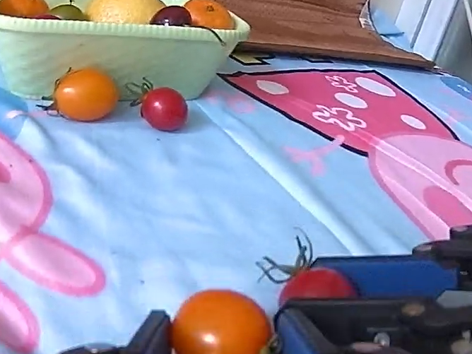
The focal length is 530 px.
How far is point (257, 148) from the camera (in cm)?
30.5
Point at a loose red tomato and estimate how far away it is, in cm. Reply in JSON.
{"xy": [163, 109], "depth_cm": 28.7}
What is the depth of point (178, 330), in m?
0.149
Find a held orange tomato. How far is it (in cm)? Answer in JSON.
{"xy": [220, 335], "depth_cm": 14.5}
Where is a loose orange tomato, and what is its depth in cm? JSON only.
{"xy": [85, 95], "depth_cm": 27.3}
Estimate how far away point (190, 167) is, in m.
0.270
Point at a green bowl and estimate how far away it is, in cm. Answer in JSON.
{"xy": [107, 55], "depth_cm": 28.4}
